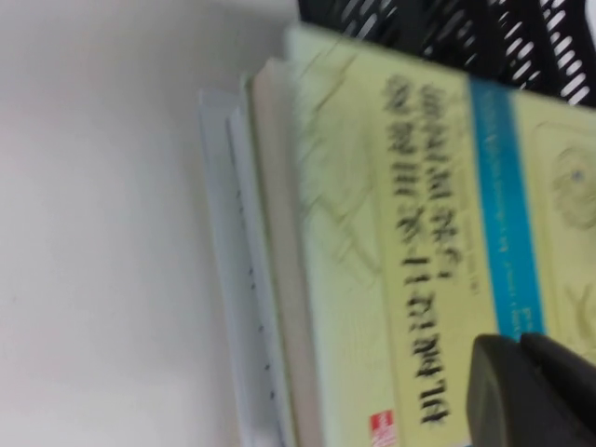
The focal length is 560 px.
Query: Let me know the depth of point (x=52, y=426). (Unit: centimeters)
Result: ~27.2 cm
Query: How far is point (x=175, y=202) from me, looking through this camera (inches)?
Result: ~13.4 in
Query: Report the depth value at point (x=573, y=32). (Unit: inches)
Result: ~17.5 in
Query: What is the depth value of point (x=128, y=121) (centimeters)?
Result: ~33.9 cm
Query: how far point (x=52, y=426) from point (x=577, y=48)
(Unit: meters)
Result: ~0.445 m
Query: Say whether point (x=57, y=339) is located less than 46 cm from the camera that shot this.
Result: Yep
